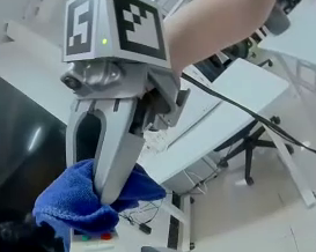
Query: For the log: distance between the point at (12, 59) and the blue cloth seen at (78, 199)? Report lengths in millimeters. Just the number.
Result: 2095
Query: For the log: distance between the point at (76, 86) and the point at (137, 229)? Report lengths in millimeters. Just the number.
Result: 1261
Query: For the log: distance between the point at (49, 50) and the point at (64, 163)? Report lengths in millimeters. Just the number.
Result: 1879
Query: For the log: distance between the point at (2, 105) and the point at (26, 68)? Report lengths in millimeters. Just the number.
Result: 1409
